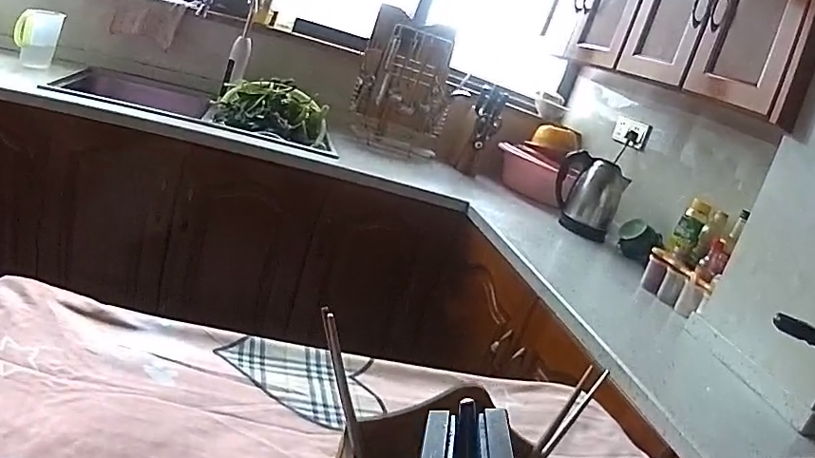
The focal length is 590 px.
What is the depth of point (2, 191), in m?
1.08
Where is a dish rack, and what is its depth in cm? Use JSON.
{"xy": [401, 93], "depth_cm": 174.8}
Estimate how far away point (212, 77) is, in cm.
163.3
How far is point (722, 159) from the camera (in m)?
1.42
